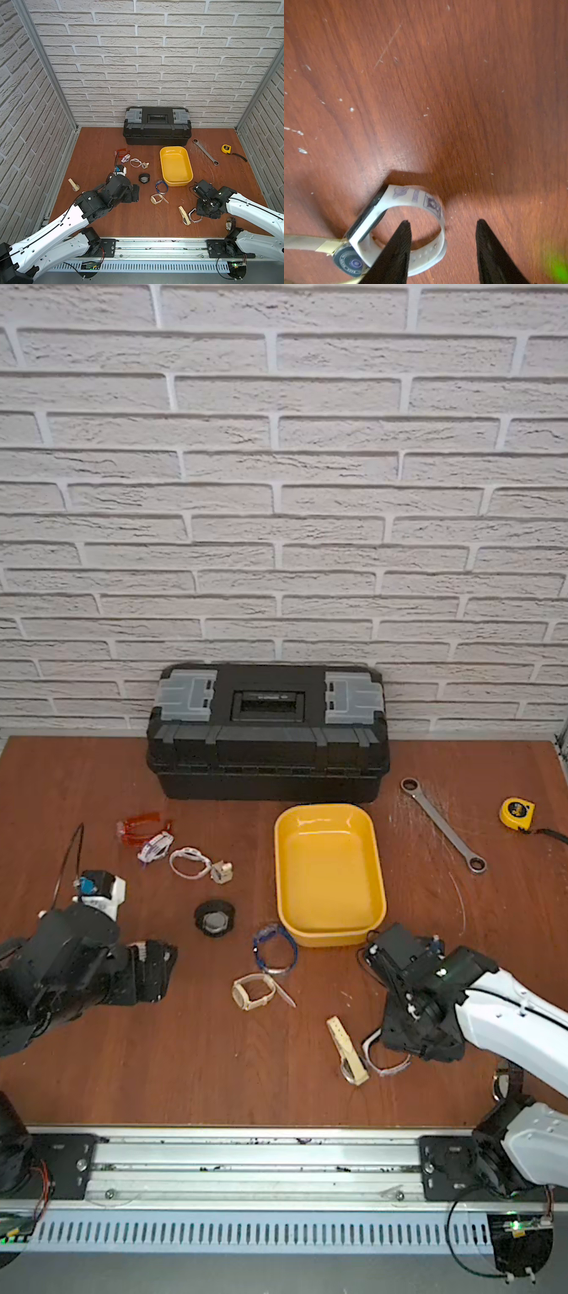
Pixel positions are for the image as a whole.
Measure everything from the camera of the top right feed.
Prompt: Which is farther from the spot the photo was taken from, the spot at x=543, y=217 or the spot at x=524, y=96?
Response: The spot at x=543, y=217

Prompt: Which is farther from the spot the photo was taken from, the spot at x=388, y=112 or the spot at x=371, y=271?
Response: The spot at x=388, y=112

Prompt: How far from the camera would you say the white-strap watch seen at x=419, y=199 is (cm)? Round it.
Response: 11 centimetres

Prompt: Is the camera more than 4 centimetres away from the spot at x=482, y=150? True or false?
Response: True

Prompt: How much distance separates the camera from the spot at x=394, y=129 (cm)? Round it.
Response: 10 centimetres

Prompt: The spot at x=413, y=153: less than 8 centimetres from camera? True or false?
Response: False

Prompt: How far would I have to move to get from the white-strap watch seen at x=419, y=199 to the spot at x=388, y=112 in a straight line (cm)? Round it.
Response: 6 centimetres

